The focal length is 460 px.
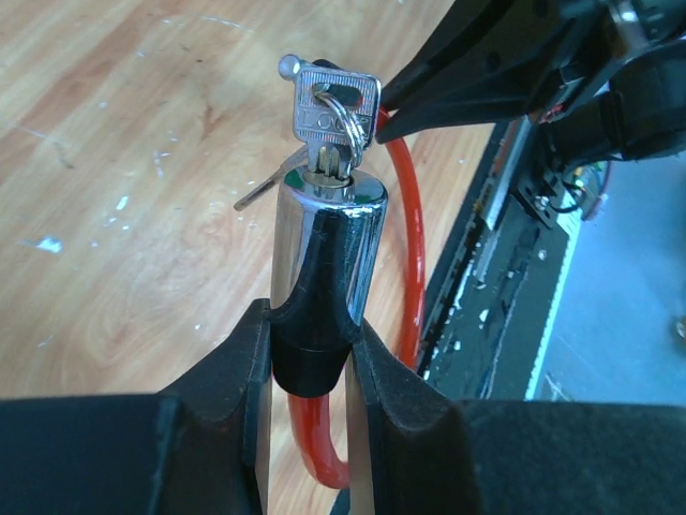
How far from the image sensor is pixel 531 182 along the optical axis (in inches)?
18.45

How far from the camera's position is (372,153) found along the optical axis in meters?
0.355

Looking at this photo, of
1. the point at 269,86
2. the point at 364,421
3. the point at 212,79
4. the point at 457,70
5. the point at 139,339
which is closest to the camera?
the point at 364,421

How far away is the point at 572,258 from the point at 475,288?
0.168m

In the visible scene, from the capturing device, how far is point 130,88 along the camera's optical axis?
0.829 ft

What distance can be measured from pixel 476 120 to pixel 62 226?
224mm

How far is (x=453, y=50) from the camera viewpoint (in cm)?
21.9

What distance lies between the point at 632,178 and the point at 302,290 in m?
0.662

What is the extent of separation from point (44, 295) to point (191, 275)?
0.073 meters

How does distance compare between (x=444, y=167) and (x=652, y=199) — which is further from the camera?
(x=652, y=199)

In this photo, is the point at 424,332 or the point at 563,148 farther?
the point at 563,148

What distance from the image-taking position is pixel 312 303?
10.8 cm

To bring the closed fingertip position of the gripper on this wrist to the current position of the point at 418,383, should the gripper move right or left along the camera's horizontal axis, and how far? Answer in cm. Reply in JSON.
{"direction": "right", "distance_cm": 2.3}

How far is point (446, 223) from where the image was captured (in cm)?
39.6

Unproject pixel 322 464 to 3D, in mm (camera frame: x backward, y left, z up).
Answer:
(-152, 7, -69)

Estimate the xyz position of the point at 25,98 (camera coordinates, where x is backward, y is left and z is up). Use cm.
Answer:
(-22.1, 15.8, 7.9)

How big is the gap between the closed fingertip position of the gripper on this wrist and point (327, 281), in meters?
0.047

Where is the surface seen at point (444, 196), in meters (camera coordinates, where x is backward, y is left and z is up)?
(-0.399, -0.086, 0.051)

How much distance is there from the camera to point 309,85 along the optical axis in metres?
0.092

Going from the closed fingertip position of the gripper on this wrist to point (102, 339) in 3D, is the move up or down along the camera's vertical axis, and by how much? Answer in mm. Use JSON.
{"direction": "down", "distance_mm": 22}

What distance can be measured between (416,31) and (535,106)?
0.210m

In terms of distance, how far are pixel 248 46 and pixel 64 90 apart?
0.392 ft

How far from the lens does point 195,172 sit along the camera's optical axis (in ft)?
0.883

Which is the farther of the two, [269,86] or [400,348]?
[400,348]

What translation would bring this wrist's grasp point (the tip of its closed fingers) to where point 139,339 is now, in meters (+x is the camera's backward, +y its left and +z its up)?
(-0.090, 0.099, -0.023)

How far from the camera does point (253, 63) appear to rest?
0.993ft

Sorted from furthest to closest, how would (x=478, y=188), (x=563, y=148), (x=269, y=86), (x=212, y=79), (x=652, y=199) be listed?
(x=652, y=199)
(x=563, y=148)
(x=478, y=188)
(x=269, y=86)
(x=212, y=79)
